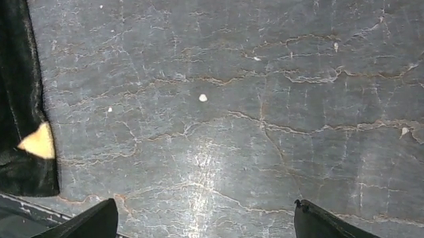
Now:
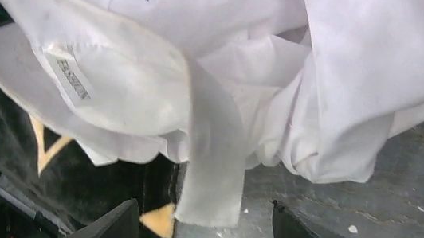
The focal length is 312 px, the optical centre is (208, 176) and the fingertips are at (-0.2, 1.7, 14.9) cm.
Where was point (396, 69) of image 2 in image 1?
out of view
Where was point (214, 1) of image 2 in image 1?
out of view
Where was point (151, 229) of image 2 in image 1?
[33, 153]
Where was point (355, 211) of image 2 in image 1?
[201, 79]
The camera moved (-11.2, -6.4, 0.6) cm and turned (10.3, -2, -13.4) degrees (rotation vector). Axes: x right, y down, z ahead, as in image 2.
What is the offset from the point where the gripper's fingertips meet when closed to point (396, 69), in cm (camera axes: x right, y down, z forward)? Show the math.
Same point in image 1: out of view, so can't triangulate
Depth by eye ≈ 17.3 cm
Right of the camera = (x - centre x) × depth / focal length = (396 - 208) × 17.3 / 312 = 10.4 cm
Down from the camera = (y - centre y) × depth / focal length = (69 - 176) × 17.3 / 312 = -5.9 cm
Offset = (right, down, depth) - fingertips = (10.4, -5.9, 17.3) - (-0.2, 1.7, 14.9) = (10.6, -7.6, 2.4) cm
Would closing now pinch that exact spot? no
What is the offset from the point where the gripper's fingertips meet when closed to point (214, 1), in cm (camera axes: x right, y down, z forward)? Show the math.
Same point in image 1: out of view, so can't triangulate
Depth by eye ≈ 21.0 cm
Right of the camera = (x - centre x) × depth / focal length = (214 - 208) × 21.0 / 312 = 0.4 cm
Down from the camera = (y - centre y) × depth / focal length = (1 - 176) × 21.0 / 312 = -11.8 cm
Offset = (right, down, depth) - fingertips = (0.4, -11.8, 21.0) - (-0.2, 1.7, 14.9) = (0.6, -13.5, 6.1) cm
Would closing now pinch that exact spot? no
